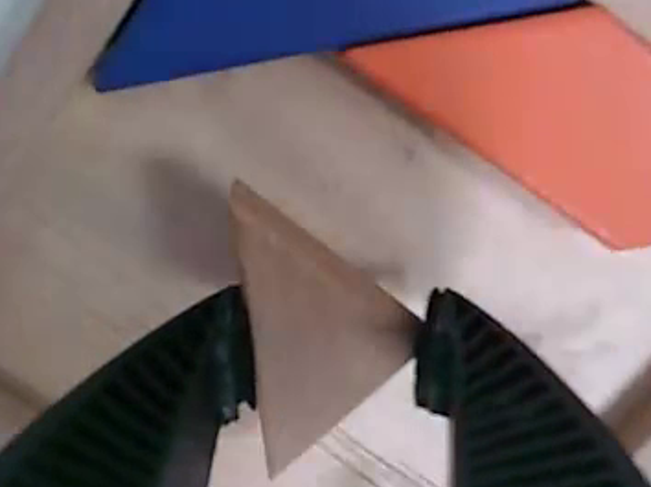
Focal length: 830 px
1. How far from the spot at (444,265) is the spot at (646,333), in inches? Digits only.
1.3
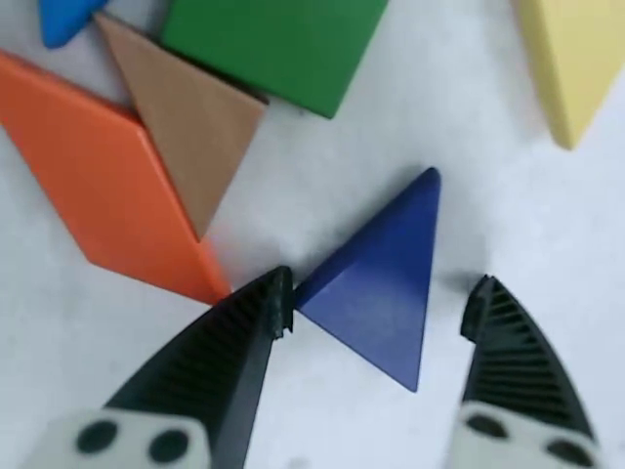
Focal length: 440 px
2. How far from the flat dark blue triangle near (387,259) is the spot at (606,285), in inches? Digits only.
2.5
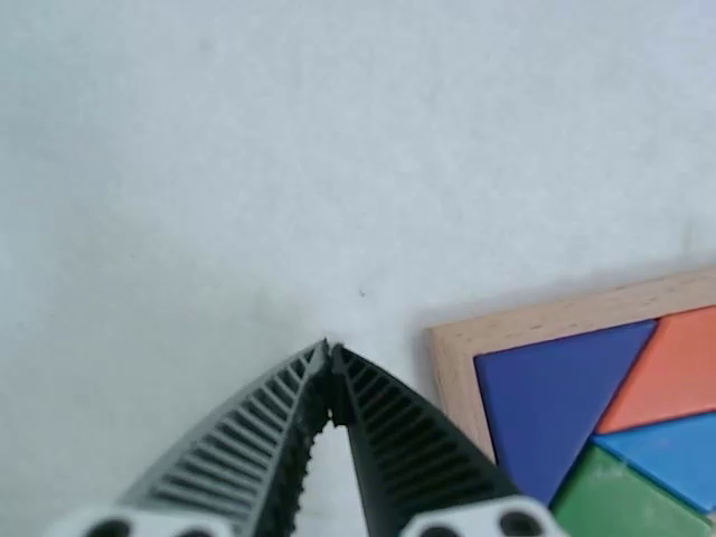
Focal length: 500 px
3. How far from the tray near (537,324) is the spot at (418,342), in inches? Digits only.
1.3
